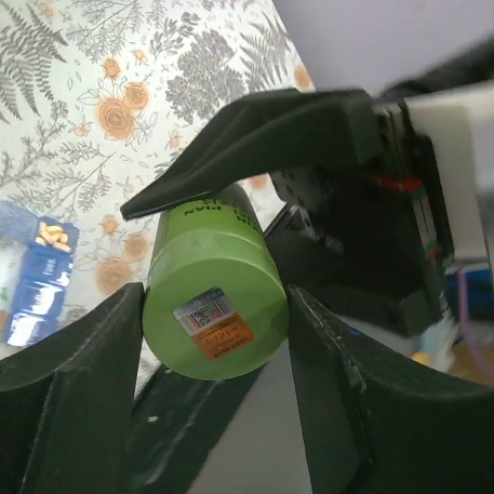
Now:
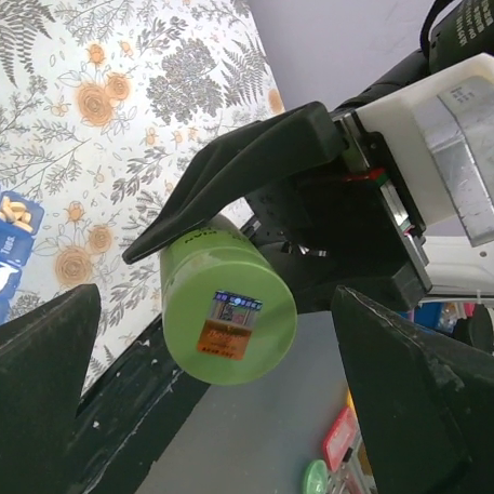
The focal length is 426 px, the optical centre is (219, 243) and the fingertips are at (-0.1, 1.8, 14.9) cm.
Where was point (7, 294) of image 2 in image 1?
[54, 312]
